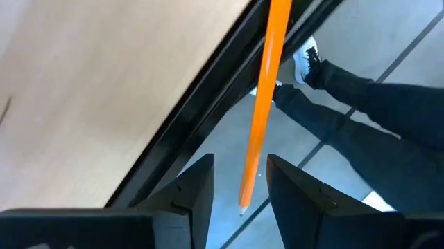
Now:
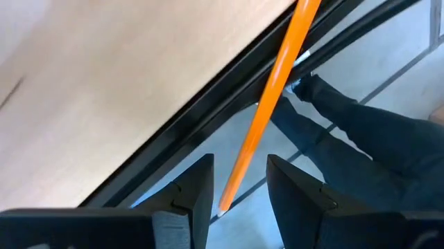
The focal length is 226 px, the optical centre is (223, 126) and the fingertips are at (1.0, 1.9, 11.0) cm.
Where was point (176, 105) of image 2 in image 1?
[165, 109]
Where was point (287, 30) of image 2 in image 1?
[269, 8]
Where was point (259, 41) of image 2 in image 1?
[242, 20]
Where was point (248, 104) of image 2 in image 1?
[243, 94]
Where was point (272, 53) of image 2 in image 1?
[260, 30]
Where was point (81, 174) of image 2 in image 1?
[90, 186]
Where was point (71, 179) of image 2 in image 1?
[81, 191]
